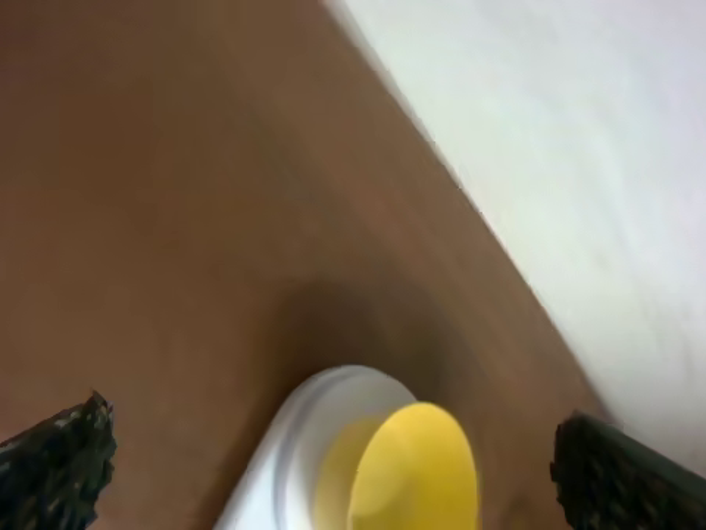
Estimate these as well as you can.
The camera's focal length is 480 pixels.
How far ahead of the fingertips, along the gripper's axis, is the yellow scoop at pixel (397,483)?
Counting only the direction the gripper points, the yellow scoop at pixel (397,483) is ahead of the jaw tips by 161 mm.
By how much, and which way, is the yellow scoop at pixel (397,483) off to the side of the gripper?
Lining my fingers up with the yellow scoop at pixel (397,483) takes a sideways move of 39 mm to the right.
